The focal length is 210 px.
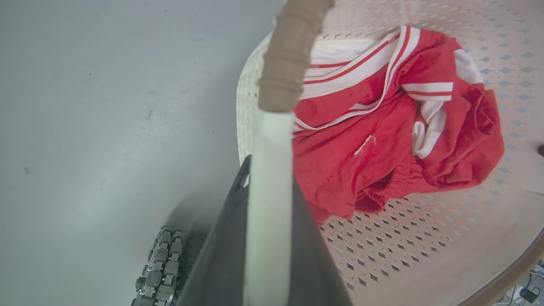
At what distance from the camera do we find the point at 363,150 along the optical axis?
0.705 feet
